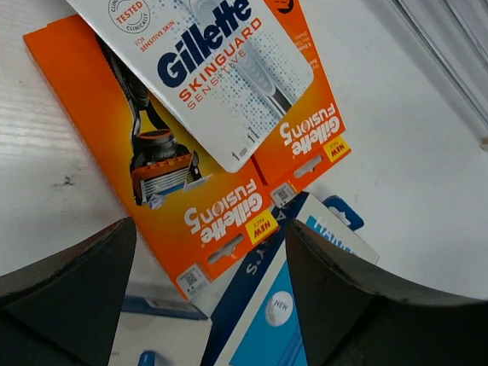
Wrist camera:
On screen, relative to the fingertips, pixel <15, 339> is lower.
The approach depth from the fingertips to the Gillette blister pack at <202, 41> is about 12 cm.
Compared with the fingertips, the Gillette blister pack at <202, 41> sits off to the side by 1 cm to the left.
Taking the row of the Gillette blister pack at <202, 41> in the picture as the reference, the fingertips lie below it.
